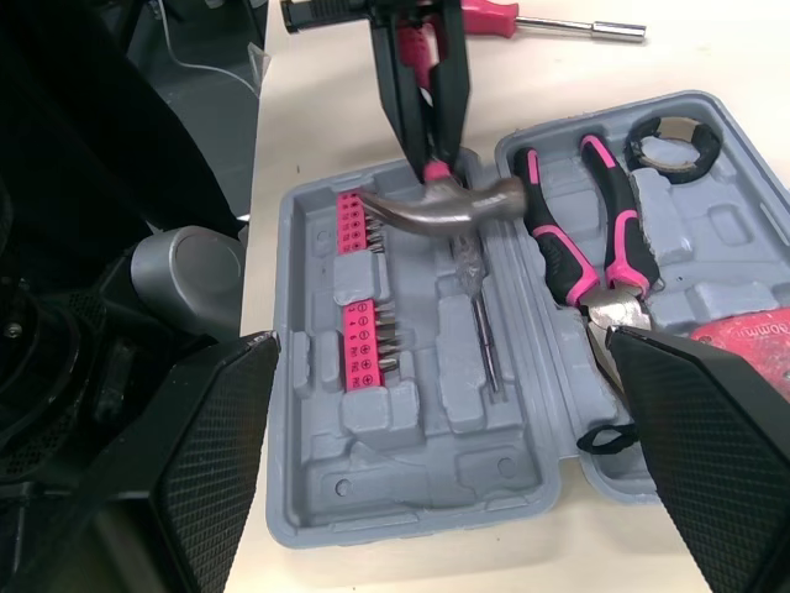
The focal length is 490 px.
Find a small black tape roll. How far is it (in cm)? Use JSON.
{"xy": [689, 130], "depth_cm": 25.8}
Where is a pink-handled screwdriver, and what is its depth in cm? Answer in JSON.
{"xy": [498, 24], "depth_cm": 34.8}
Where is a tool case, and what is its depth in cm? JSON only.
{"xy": [421, 454], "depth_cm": 20.5}
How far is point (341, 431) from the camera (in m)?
0.22
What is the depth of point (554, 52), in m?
0.33
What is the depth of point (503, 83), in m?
0.33
